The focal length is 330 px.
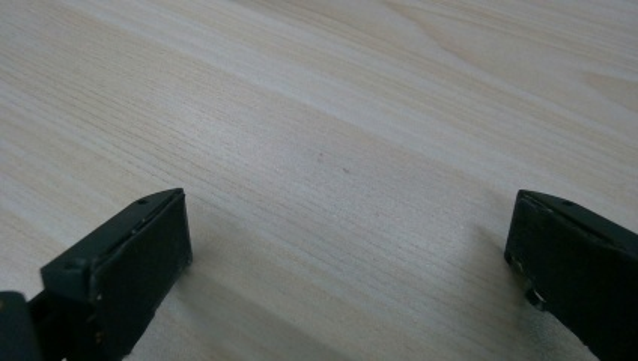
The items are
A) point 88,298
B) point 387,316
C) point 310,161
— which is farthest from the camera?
point 310,161

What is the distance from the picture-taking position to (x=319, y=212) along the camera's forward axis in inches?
4.12

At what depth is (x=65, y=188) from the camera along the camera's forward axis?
0.109m

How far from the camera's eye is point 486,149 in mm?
115

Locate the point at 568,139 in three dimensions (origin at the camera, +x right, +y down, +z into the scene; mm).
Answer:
(90, -15, 117)

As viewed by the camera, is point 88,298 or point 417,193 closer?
point 88,298

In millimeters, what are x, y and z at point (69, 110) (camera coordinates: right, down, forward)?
(-94, -26, 123)

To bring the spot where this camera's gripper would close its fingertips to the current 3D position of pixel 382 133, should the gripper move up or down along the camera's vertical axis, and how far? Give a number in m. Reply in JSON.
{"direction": "up", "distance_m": 0.024}

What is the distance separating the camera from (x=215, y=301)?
0.305 ft

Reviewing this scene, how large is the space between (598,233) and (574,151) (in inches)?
2.64

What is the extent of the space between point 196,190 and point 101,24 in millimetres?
99

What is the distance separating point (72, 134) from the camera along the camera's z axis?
0.389ft

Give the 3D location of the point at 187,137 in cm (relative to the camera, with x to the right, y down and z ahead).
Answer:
(-4.7, -1.5, 11.7)

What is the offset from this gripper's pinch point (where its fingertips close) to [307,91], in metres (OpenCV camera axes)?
(-0.013, -0.041, 0.014)

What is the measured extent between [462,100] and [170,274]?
11.5 cm

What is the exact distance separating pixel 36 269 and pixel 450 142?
0.455ft

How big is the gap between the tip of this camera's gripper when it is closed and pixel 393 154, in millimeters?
23

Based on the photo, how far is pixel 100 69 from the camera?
0.435ft

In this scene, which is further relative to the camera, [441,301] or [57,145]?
[57,145]

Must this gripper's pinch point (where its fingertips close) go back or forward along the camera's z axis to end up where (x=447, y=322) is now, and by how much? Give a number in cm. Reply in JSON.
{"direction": "back", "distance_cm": 2.2}

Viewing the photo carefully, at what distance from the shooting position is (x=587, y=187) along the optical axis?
108 mm

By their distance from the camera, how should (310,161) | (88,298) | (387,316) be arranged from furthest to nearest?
1. (310,161)
2. (387,316)
3. (88,298)

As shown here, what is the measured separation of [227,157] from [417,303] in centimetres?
7.6

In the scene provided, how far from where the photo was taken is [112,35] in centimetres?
14.1

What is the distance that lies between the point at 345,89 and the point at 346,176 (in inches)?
1.50

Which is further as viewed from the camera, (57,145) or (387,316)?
(57,145)

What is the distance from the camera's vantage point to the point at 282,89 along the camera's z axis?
127 mm
